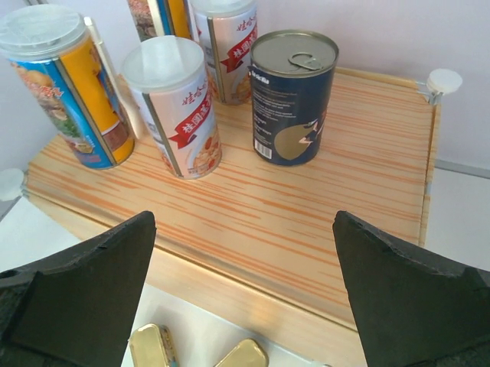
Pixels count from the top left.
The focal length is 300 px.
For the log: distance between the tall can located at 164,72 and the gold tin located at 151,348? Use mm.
~425 millimetres
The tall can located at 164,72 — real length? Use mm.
~132 millimetres
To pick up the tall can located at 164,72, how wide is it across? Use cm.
~6 centimetres
